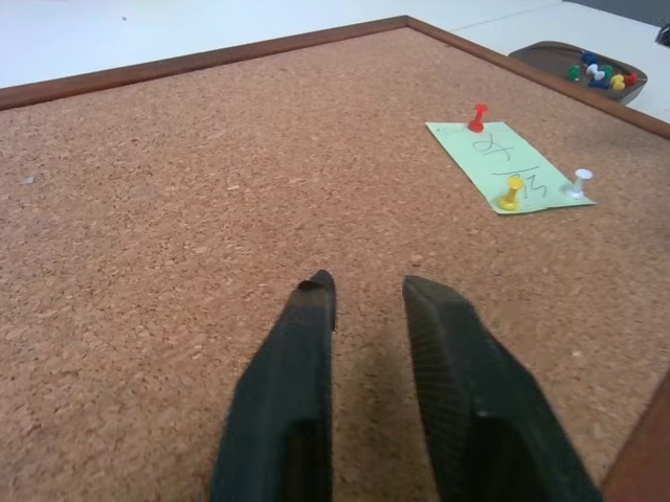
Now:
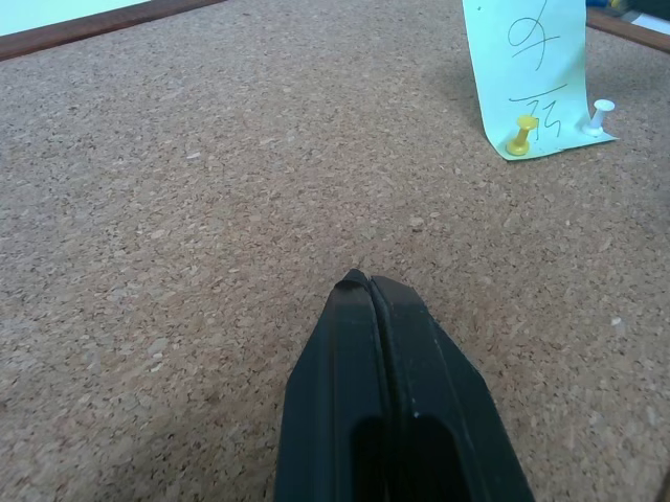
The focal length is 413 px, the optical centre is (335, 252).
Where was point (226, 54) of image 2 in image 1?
[264, 103]
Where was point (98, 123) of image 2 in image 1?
[155, 154]
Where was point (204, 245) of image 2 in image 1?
[239, 262]
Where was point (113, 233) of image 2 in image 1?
[165, 246]
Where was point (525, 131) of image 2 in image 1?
[513, 190]
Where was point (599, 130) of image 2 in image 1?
[580, 194]
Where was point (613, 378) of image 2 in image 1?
[569, 398]
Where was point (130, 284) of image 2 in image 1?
[177, 289]
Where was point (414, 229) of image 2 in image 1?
[413, 264]
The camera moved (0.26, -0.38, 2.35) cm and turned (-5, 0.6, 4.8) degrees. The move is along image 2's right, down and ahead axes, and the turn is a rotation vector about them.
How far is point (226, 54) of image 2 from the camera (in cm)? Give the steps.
Match in image 1: (264, 103)
Lens distortion: small
With the camera's turn undone = (264, 103) rotated by (5, -0.6, -4.8) degrees = (243, 68)
Parallax in x = 243 − 226 = 17 px
Pixels from centre = 243 − 335 = -92 px
Depth = (focal length × move right − pixels from centre × move ahead) ÷ parallax = (413 × 0.26 − (-92) × 2.35) ÷ 17 = (107.38 − (-216.2)) ÷ 17 = 323.58 ÷ 17 = 19.0 cm
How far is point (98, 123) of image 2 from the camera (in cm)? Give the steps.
Match in image 1: (155, 154)
Lens distortion: small
With the camera's turn undone = (155, 154) rotated by (5, -0.6, -4.8) degrees = (136, 131)
Parallax in x = 136 − 98 = 38 px
Pixels from centre = 136 − 335 = -199 px
Depth = (focal length × move right − pixels from centre × move ahead) ÷ parallax = (413 × 0.26 − (-199) × 2.35) ÷ 38 = (107.38 − (-467.65)) ÷ 38 = 575.03 ÷ 38 = 15.1 cm
